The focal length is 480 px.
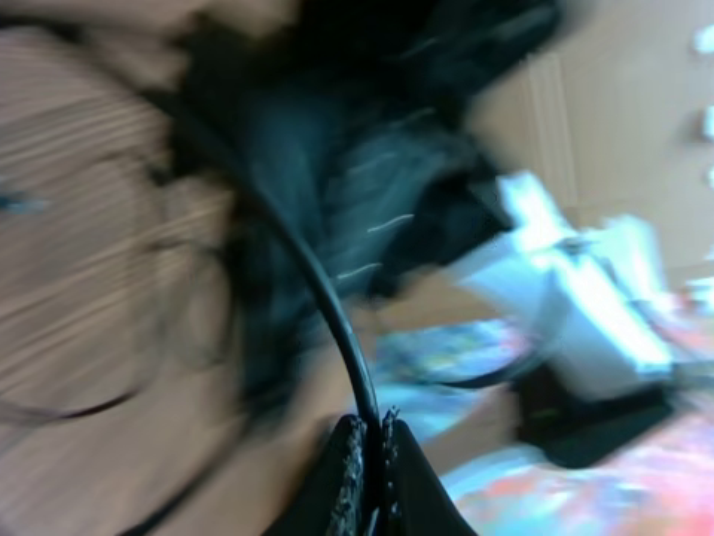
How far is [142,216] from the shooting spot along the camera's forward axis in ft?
1.447

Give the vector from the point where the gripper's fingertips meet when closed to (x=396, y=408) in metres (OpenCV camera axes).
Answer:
(0.098, 0.323, 1.128)

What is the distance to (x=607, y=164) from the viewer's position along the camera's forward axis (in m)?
0.922

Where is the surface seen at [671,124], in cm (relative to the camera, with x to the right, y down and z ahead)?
(58.8, -26.9, 87.3)

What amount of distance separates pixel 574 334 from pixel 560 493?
3.454 feet

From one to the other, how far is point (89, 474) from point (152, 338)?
4.60 inches

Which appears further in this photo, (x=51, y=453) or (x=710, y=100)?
(x=710, y=100)

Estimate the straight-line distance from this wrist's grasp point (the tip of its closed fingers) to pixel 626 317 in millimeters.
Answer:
283

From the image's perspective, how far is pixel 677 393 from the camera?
32.0 cm

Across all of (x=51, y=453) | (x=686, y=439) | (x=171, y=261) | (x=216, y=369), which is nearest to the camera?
(x=51, y=453)

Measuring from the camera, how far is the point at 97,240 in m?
0.390

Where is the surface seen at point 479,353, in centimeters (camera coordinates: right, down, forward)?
(28.5, 19.9, 111.2)

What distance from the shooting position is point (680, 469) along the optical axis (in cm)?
107.1

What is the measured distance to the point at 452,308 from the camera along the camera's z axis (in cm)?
108.6

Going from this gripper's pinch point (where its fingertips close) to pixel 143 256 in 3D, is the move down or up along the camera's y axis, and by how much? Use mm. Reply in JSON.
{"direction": "up", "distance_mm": 44}

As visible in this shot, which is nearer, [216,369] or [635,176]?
[216,369]

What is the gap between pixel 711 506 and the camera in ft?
3.497

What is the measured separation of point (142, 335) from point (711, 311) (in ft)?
3.553

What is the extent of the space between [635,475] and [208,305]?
43.20 inches

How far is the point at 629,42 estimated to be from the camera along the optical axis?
83.9 centimetres

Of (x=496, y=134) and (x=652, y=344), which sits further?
(x=496, y=134)

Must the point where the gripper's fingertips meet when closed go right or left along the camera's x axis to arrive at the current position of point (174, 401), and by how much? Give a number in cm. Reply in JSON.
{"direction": "left", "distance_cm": 16.7}

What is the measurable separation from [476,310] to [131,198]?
808 millimetres

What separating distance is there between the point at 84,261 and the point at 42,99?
12.2cm

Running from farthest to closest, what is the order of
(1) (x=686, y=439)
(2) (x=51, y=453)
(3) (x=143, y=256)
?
(1) (x=686, y=439), (3) (x=143, y=256), (2) (x=51, y=453)

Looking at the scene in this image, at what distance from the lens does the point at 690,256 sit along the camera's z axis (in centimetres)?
94.8

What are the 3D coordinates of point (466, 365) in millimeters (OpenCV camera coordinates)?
(259, 230, 1132)
